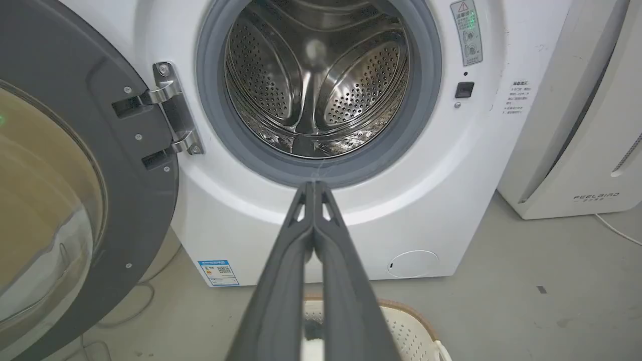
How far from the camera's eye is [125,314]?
60.5 centimetres

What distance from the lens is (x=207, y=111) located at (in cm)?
36.3

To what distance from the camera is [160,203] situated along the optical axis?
355 mm

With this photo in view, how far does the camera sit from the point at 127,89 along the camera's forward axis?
0.908ft

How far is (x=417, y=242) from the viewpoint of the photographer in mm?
512

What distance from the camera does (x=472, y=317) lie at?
0.54 metres

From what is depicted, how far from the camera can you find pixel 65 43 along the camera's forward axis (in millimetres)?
225

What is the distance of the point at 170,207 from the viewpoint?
0.37m

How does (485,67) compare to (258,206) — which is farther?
(258,206)

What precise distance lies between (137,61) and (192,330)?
1.884ft

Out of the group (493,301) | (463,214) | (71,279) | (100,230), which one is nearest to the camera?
(71,279)

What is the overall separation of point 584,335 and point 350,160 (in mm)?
638

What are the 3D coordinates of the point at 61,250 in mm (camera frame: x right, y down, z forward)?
(-246, 72, 224)

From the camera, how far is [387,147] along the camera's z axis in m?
0.41

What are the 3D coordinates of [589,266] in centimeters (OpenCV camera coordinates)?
(71.9, 24.4, 61.1)

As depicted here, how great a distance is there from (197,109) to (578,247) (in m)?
1.01

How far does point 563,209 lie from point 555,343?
409mm

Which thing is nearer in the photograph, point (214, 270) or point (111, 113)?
point (111, 113)

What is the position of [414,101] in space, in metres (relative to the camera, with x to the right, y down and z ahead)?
(0.142, -0.109, 0.364)

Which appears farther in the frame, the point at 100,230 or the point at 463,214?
the point at 463,214

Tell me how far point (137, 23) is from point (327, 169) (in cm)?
34.1

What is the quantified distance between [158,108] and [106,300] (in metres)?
0.29

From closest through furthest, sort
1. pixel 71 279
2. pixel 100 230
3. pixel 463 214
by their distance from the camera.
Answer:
1. pixel 71 279
2. pixel 100 230
3. pixel 463 214
